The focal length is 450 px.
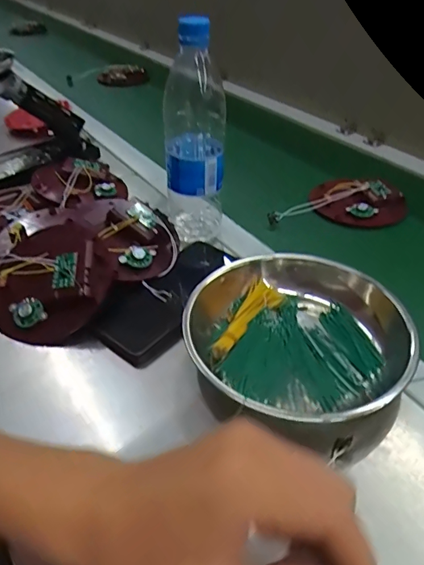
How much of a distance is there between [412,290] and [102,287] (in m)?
0.384

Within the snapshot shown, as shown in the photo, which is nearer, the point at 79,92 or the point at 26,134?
the point at 26,134

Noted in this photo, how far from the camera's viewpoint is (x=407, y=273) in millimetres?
569

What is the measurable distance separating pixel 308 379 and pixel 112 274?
0.205 meters

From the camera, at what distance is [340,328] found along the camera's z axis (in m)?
0.421

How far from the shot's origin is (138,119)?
1.146 metres

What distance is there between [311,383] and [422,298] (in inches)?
11.02

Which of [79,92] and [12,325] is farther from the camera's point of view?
[79,92]

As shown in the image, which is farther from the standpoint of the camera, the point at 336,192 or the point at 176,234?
the point at 336,192

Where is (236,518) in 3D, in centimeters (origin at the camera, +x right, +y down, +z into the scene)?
(0.9, 8.9, 17.0)

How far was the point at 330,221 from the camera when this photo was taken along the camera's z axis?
1.873 ft

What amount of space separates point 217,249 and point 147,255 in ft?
0.364

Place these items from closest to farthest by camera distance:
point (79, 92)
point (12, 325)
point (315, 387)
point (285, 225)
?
1. point (315, 387)
2. point (12, 325)
3. point (285, 225)
4. point (79, 92)

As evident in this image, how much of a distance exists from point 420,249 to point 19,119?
0.692m

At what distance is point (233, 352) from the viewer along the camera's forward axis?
15.25 inches

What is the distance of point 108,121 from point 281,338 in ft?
3.066

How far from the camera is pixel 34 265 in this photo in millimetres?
435

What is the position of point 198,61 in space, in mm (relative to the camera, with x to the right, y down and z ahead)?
(-13, -206, 424)

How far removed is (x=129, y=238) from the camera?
1.558ft

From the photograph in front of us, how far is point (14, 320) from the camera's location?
1.375ft

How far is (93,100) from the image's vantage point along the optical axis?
1.076 metres

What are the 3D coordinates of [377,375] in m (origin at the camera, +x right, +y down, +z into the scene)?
(0.134, 0.075, 0.366)

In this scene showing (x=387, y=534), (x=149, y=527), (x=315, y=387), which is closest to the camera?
(x=149, y=527)
